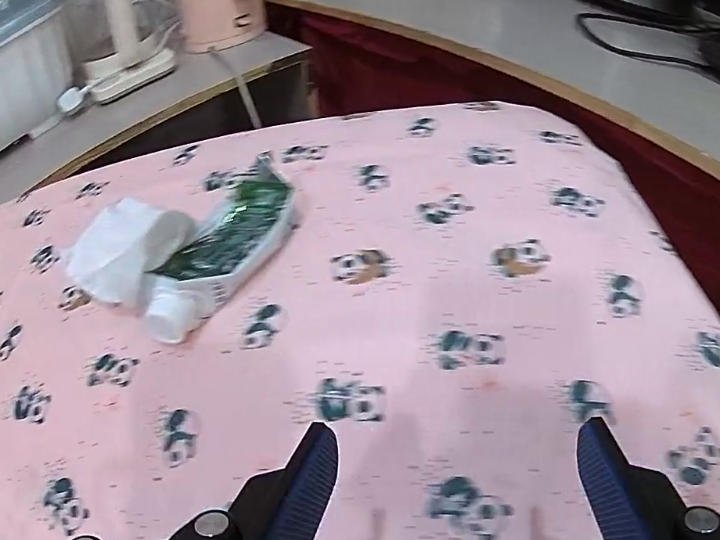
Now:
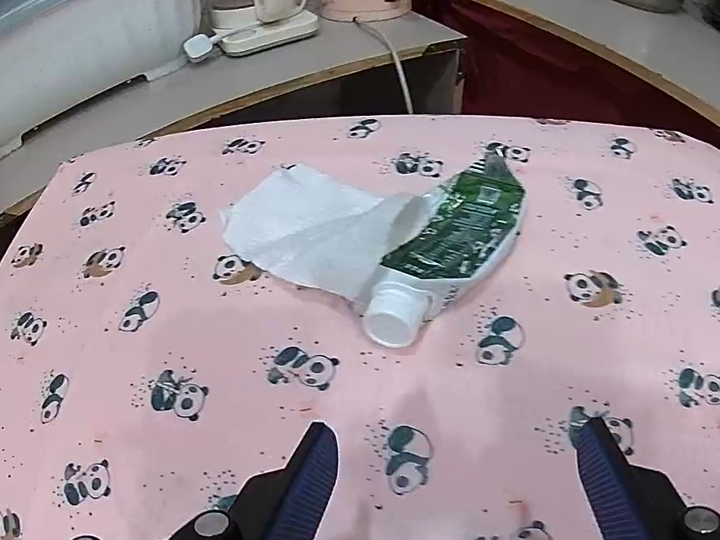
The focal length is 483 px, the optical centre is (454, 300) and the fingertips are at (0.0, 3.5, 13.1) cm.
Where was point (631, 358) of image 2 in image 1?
[390, 327]
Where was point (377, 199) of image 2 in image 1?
[180, 218]
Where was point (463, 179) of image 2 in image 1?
[244, 187]
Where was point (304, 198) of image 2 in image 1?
[125, 228]
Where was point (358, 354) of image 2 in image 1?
[151, 354]
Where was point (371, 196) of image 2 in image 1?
[176, 216]
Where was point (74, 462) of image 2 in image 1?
out of view
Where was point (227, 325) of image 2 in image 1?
[66, 344]
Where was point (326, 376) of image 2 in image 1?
[128, 374]
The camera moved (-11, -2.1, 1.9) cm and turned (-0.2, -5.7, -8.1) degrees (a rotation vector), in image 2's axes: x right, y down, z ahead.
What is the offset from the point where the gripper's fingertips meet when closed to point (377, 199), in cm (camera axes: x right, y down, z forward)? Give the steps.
Match in image 1: (180, 218)
Lens distortion: too large to triangulate
Estimated depth ≈ 31.4 cm
Right of the camera ≈ -5.1 cm
Down from the camera ≈ -6.7 cm
Offset = (right, down, depth) - fingertips = (-5.1, -6.7, 31.4) - (0.0, 3.5, 13.1) = (-5.1, -10.2, 18.3) cm
Between the fingers? no
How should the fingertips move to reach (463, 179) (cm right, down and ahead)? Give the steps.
Match in image 1: (244, 187)
Lens distortion: too large to triangulate
Estimated depth ≈ 30.3 cm
Right of the camera ≈ 0.6 cm
Down from the camera ≈ -7.8 cm
Offset = (right, down, depth) - fingertips = (0.6, -7.8, 30.3) - (0.0, 3.5, 13.1) = (0.6, -11.3, 17.2) cm
Between the fingers? no
